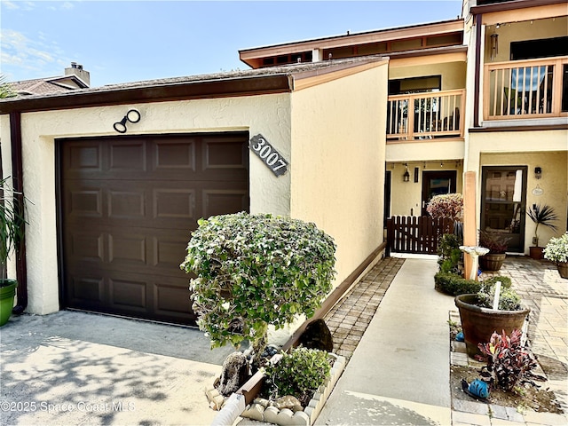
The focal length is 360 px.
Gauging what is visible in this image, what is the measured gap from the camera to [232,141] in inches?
170

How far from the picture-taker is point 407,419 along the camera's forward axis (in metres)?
2.73

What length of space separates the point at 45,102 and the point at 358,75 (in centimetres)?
472

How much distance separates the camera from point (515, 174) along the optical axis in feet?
31.0

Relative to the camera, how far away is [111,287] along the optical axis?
5082mm

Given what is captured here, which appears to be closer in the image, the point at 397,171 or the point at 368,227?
the point at 368,227

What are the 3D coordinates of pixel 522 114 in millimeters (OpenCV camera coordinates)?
(5346, -2200, 8164)

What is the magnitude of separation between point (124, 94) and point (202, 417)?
355 centimetres

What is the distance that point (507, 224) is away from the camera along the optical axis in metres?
9.60

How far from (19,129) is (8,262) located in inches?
75.2

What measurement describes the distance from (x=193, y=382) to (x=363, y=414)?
1.55m

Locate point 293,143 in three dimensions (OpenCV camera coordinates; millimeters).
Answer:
(96, -721, 3764)

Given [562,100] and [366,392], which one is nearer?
[366,392]

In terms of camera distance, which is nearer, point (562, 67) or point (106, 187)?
point (106, 187)

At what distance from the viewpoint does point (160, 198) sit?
473 cm

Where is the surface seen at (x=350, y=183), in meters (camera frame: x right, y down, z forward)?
(1.11, -0.50, 6.14)

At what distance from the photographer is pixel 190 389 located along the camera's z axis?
325cm

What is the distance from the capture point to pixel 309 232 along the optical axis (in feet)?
9.64

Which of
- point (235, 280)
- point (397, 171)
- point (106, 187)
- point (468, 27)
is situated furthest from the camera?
point (397, 171)

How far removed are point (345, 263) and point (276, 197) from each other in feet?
8.47

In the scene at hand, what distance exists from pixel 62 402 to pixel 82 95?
3.40 meters

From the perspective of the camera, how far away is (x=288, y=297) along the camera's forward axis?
101 inches

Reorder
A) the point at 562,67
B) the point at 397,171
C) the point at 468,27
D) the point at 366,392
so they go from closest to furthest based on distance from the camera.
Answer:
the point at 366,392 < the point at 562,67 < the point at 468,27 < the point at 397,171
